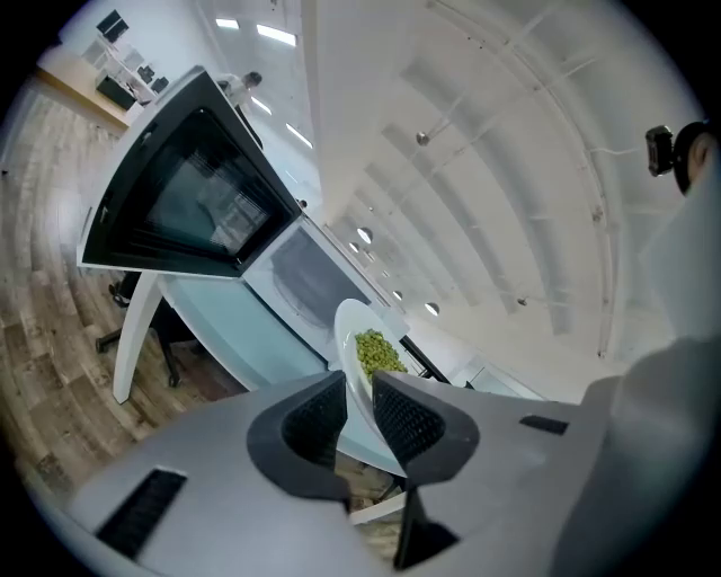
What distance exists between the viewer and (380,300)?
1.537ft

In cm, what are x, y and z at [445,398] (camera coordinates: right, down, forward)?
(4.0, 5.2, 6.7)

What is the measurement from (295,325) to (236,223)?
11.40 inches

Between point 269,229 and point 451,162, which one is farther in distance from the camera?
point 451,162

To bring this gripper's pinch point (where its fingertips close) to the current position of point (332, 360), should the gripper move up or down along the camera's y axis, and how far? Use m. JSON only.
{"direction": "down", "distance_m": 0.147}

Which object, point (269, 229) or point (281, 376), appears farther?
point (269, 229)

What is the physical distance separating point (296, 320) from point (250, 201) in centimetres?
31.1

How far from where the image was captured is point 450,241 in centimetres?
406.2

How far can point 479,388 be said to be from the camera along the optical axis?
459.5cm

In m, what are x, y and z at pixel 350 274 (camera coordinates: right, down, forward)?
(-0.023, -0.036, 0.449)

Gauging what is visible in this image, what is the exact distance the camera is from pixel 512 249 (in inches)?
107.87

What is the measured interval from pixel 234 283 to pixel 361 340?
1.366 ft

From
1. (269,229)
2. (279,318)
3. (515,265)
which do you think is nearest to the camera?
(269,229)

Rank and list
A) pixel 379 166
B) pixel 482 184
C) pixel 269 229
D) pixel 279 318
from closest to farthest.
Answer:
pixel 269 229
pixel 279 318
pixel 482 184
pixel 379 166

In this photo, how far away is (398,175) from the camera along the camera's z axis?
11.747ft

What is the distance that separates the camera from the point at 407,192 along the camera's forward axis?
3834 millimetres

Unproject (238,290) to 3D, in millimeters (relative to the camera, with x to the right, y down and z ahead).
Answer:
(-311, 6, 383)

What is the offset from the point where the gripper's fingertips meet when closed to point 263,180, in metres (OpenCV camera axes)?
(-0.167, -0.231, 0.122)

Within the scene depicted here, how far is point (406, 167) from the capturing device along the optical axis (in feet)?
10.63

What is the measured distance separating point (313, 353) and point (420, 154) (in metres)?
3.84

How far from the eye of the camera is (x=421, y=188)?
3.43 metres

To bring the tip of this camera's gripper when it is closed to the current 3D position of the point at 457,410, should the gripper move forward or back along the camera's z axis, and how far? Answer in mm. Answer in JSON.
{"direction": "back", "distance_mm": 53}

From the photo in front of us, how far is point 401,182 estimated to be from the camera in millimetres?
3697

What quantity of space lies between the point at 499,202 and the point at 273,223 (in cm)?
350.8

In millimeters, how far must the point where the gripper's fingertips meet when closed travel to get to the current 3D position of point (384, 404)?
26

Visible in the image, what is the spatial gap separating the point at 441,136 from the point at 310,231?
323.0cm

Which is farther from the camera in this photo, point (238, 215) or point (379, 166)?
point (379, 166)
